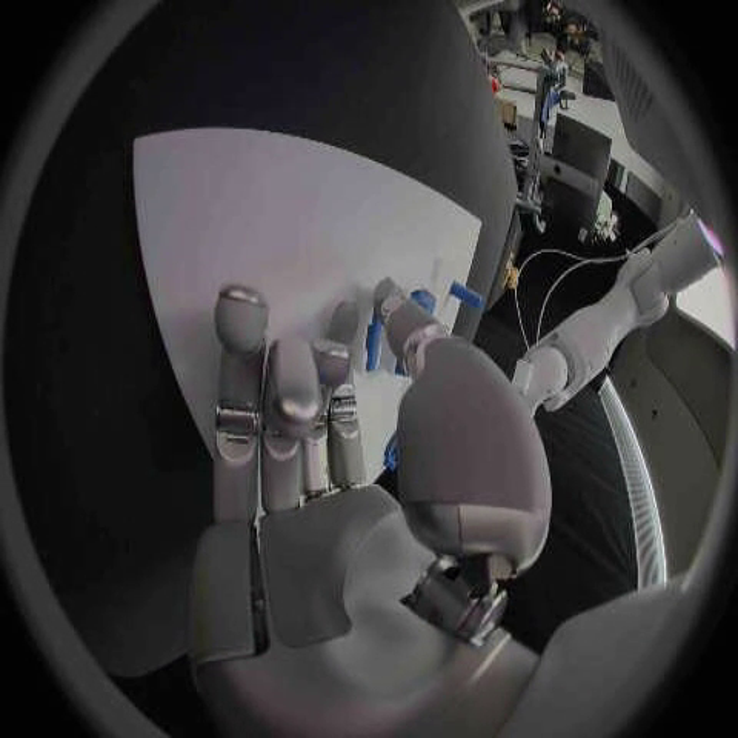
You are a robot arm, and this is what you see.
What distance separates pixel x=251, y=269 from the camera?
The camera sees pixel x=251, y=269 at a depth of 0.082 meters.
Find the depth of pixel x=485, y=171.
By my estimate, pixel x=485, y=171 is 0.224 meters from the camera.
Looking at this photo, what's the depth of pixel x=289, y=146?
In camera coordinates, pixel x=289, y=146 has a depth of 0.068 meters.
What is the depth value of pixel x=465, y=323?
The camera depth at pixel x=465, y=323 is 0.459 meters.
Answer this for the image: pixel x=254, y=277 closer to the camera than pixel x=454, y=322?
Yes
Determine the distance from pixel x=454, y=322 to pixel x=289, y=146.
distance from pixel x=454, y=322 to pixel x=289, y=146 is roughly 0.365 meters
